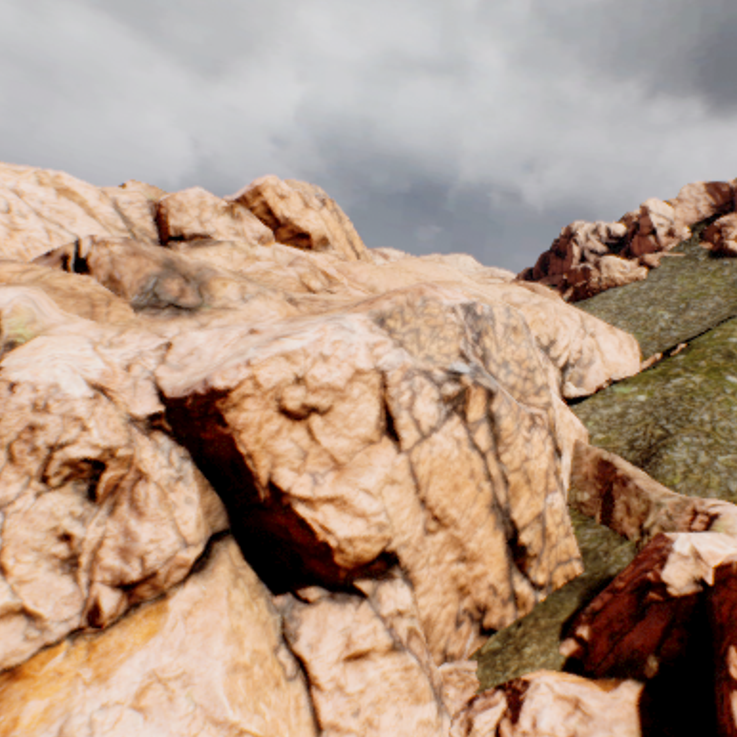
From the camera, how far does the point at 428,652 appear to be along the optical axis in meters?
22.1

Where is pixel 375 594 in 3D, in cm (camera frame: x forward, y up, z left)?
(2266, -826, -38)

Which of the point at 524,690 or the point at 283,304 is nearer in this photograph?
the point at 524,690

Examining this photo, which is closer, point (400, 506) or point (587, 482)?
point (400, 506)

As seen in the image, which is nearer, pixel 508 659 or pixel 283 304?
pixel 508 659

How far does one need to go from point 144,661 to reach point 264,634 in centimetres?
403

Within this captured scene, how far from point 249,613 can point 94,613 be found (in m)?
4.60

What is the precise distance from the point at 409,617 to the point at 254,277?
2194 centimetres

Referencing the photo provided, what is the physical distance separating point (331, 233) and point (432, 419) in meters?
30.6

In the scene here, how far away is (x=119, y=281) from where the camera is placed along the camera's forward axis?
106 feet

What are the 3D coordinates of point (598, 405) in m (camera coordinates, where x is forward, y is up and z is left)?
(44.64, -2.86, -17.69)

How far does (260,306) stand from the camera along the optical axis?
32.2m

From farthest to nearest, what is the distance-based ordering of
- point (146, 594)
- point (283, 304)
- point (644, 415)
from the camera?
point (644, 415) → point (283, 304) → point (146, 594)

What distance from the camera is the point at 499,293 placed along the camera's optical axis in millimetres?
46561

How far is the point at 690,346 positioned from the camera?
5011cm

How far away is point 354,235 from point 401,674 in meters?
41.1

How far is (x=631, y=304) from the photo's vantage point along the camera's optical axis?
75.2 meters

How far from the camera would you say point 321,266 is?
43243 mm

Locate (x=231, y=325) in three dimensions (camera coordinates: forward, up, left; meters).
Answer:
(29.79, 2.02, 6.13)

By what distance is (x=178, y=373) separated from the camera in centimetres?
2652

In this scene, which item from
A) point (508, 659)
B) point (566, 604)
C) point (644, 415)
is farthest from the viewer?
point (644, 415)

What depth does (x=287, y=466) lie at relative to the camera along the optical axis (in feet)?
73.0

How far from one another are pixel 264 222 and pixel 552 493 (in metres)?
31.1
